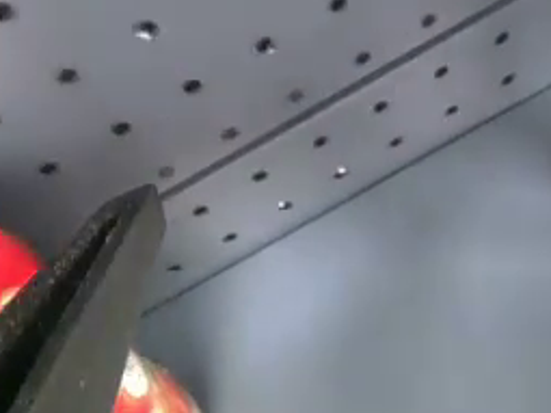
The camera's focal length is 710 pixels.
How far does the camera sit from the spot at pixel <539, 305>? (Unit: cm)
23.2 cm
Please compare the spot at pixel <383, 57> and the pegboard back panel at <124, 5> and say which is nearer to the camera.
the pegboard back panel at <124, 5>
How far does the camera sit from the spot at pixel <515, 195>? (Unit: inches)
10.1 in
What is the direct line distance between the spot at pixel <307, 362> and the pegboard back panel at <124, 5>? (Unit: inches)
5.3 in
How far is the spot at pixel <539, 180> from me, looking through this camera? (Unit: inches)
10.1 in
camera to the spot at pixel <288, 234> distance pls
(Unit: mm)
284 mm
